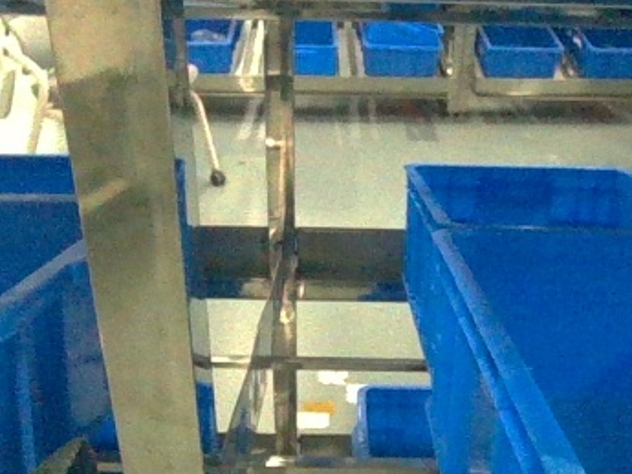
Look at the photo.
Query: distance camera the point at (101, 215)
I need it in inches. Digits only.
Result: 11.2
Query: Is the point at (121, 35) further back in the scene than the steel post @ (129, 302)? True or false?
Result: False.
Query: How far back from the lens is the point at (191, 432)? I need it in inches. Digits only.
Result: 12.8
